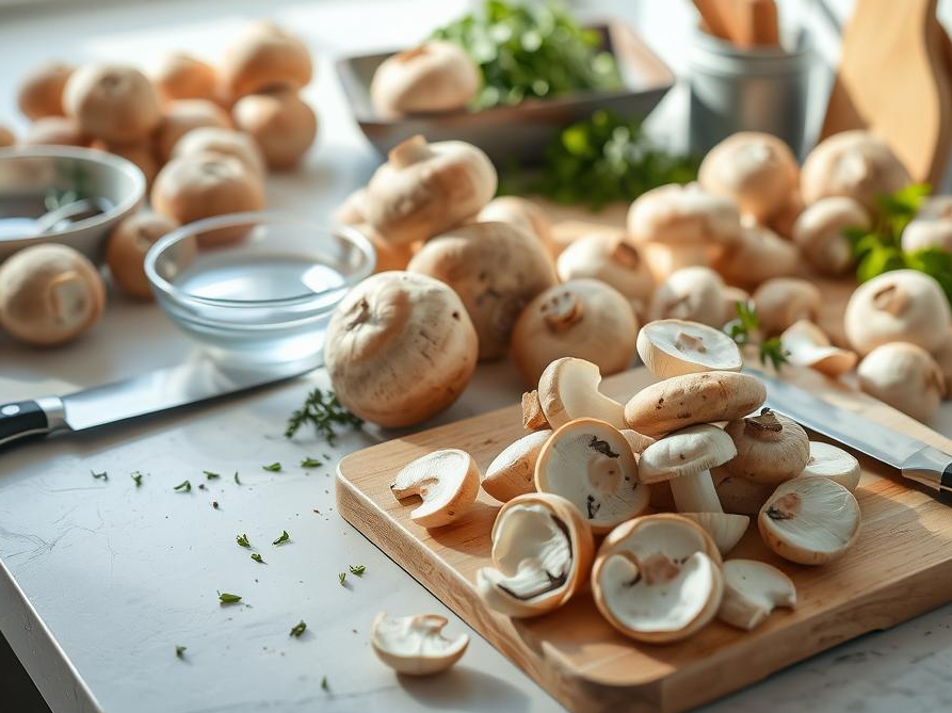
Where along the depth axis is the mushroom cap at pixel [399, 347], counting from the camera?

About 96.8 centimeters

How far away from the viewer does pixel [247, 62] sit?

About 125.8 centimeters

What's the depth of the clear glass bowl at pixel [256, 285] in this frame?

About 109.1 centimeters

